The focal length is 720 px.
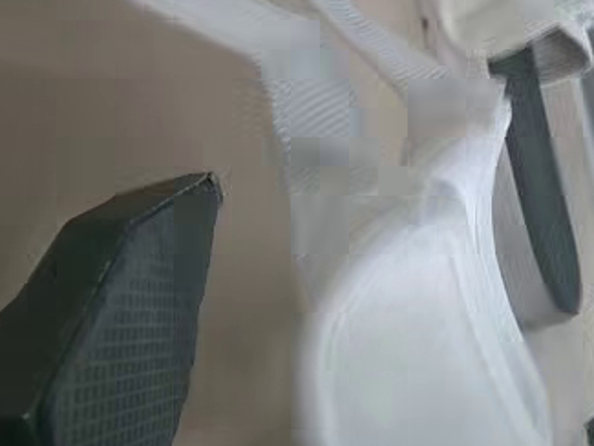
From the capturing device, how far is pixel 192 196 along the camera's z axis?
95mm

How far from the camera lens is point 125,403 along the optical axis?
7.4 centimetres

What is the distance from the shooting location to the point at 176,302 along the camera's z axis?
0.288ft

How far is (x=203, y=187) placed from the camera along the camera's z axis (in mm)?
99

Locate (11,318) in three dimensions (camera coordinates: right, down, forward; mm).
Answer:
(-25, 8, 70)

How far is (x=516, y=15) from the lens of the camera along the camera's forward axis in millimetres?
281

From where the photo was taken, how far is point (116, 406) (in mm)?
72

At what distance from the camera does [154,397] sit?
3.16 inches

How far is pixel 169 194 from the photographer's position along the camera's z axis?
0.297 ft

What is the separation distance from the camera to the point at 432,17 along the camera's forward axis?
294 millimetres
